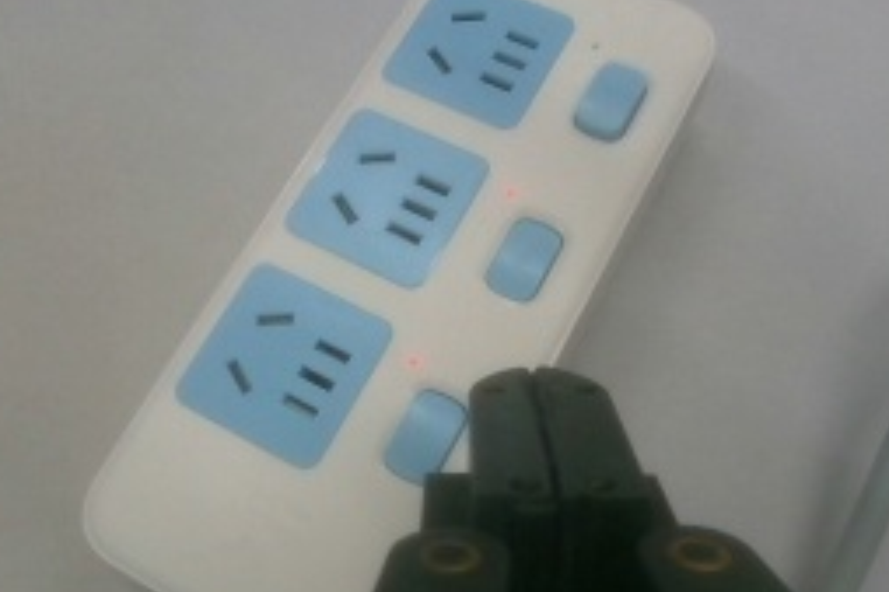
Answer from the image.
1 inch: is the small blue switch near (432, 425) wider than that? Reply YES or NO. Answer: NO
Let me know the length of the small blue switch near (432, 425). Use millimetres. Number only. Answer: 18
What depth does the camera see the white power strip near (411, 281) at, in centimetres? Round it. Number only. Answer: 16
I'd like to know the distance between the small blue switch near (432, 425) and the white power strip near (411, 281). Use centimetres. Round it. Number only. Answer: 3
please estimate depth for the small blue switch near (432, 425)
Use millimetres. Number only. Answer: 148
